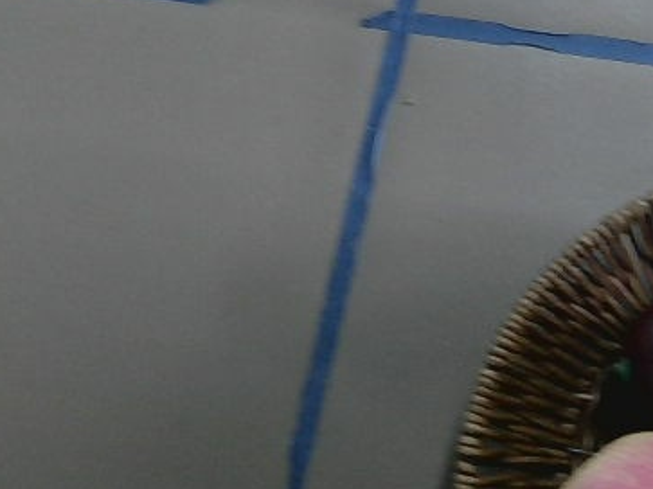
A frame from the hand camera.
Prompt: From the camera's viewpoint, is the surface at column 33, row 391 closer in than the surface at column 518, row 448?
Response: no

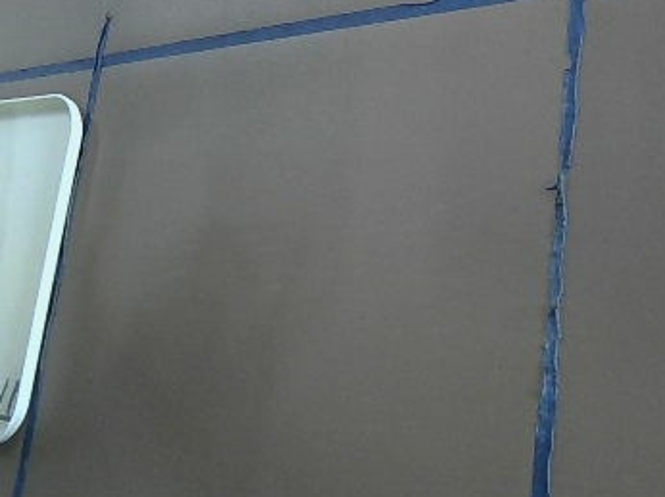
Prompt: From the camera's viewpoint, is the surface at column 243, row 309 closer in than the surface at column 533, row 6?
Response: no

